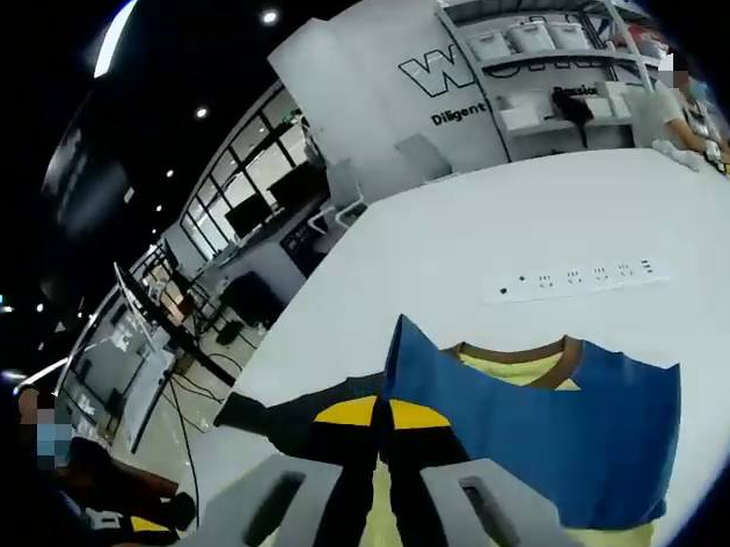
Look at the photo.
[request] Given the point at (349, 88) and the point at (569, 399), return the one closer to the camera. Format: JSON
[reply] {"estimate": "point at (569, 399)"}
[request] Camera-to-point at (307, 374) range in millimeters? Roughly is fine. Format: JSON
[reply] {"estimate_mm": 345}
[request] What's the distance to the point at (364, 223) from the camera position in millimeters? Roughly is fine. Format: JSON
[reply] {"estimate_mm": 805}
[request] what is distance of the point at (382, 313) to the camera
Answer in millimeters. Roughly is fine. Format: JSON
[reply] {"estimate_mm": 379}
[request] Could you check if the point at (344, 230) is closer to the camera than 2800 mm? Format: JSON
[reply] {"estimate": true}
[request] What is the Euclidean distance between the point at (382, 313) and the point at (344, 230) in millimeters? Roughly is fine. Format: JSON
[reply] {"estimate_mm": 1582}
[request] How far away from the viewer does the point at (523, 115) sit in millimeters? Roughly is fine. Format: JSON
[reply] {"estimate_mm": 1170}
[request] I need the actual distance from the point at (569, 399) to the point at (364, 223), not the on-screen one. Answer in millimeters. Roughly is fine. Format: JSON
[reply] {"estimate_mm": 747}
